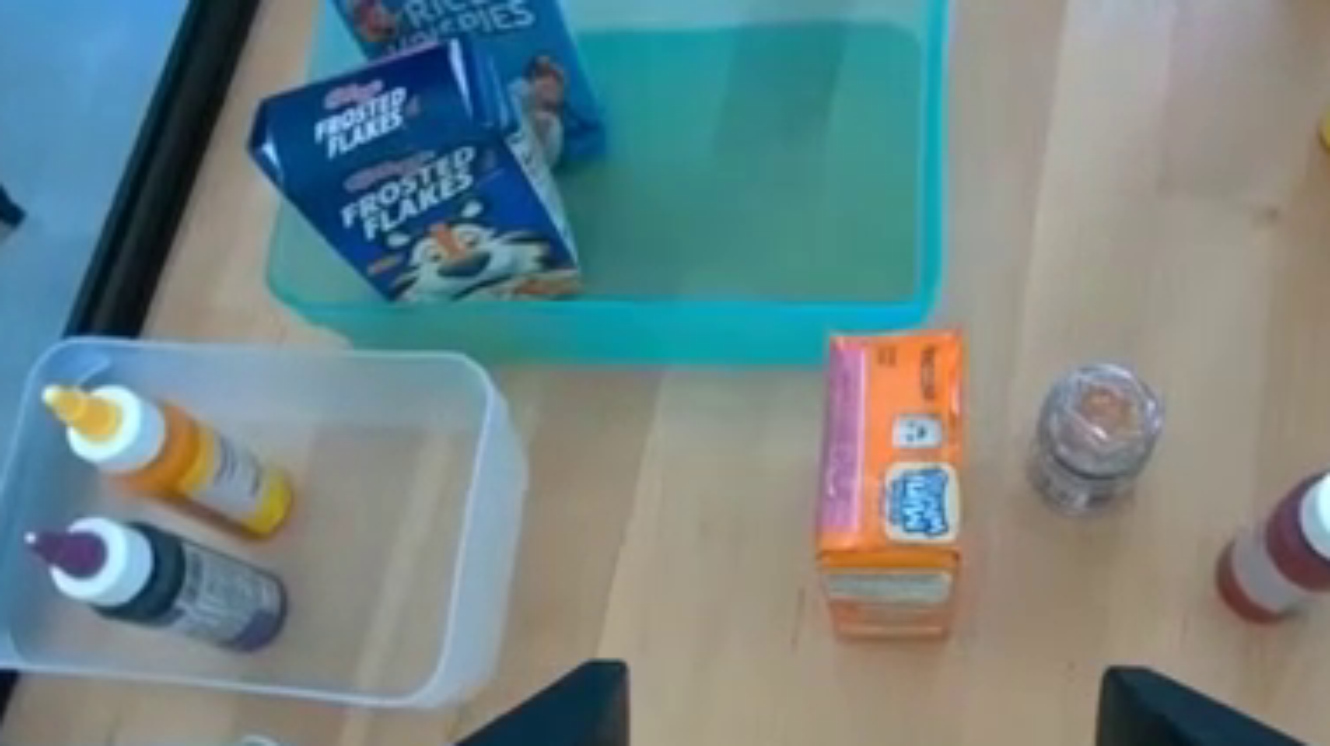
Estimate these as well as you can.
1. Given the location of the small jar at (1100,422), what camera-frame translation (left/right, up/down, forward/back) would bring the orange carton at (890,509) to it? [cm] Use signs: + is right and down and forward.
(7.9, -3.0, 6.9)
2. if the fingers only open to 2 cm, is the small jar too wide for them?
yep
